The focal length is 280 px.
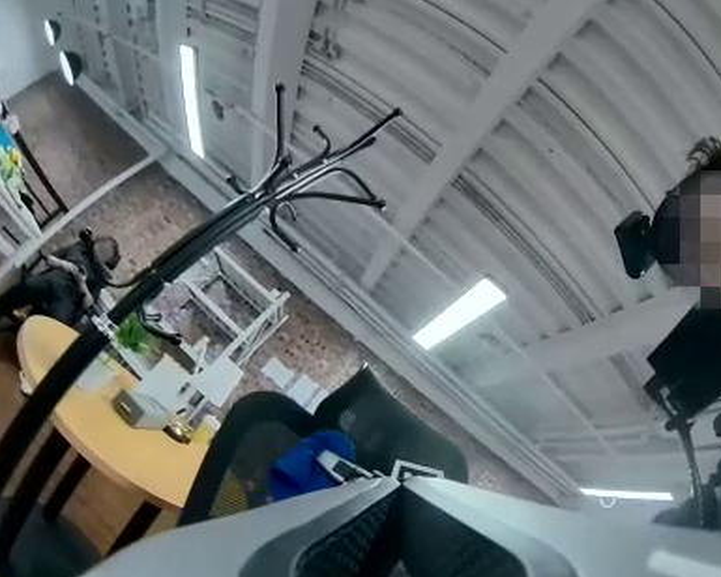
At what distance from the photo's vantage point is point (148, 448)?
2.160ft

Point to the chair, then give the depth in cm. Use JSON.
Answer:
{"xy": [274, 448], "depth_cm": 35.9}

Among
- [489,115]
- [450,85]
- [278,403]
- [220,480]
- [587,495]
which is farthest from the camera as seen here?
[587,495]

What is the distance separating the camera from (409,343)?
3014 millimetres

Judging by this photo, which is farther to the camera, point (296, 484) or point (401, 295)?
point (401, 295)

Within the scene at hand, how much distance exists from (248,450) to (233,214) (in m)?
0.439

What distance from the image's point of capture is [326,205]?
3.037 meters

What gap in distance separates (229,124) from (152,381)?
3031mm

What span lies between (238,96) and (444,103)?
213.6 cm

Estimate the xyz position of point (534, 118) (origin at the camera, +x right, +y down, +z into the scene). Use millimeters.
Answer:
(973, -1031, 1384)

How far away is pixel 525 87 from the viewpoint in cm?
124.3

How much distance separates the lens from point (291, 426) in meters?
0.388

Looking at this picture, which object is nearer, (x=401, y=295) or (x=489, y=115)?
(x=489, y=115)

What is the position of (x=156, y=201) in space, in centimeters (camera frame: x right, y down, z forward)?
(-268.9, -121.1, 338.3)

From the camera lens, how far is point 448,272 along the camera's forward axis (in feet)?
8.408

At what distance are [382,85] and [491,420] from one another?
11.397 ft

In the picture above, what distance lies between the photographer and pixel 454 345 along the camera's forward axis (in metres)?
3.093

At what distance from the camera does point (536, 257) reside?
188.3 cm
